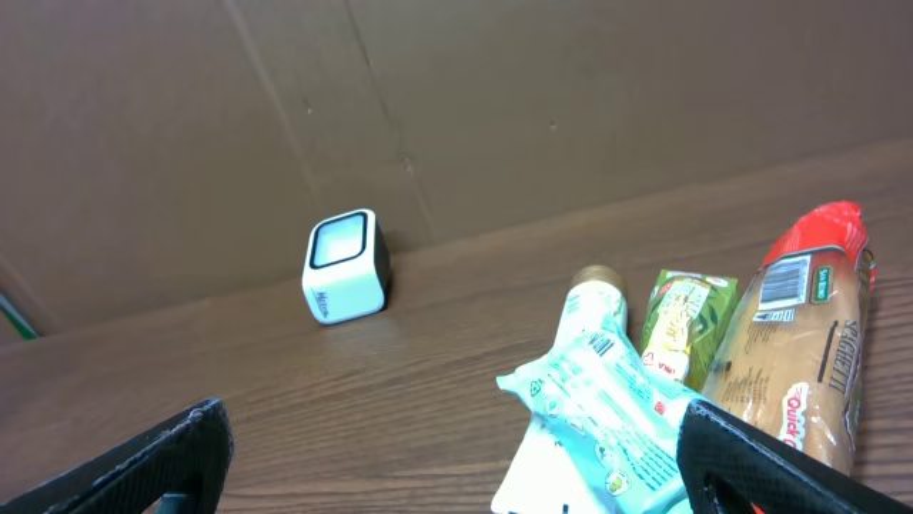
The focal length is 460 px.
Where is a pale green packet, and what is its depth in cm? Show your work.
Pixel: (609, 407)
Endpoints: (573, 461), (668, 379)
Apparent size = √((668 - 573)² + (461 - 379)²) = 125 px
Actual size ≈ 6.5 cm
Depth = focal length × actual size / apparent size = 460 × 6.5 / 125 = 23.9 cm
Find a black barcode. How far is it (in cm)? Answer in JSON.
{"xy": [785, 286], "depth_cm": 29.2}
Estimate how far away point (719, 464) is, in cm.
8.0
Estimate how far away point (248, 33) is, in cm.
56.4
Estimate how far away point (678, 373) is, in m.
0.264
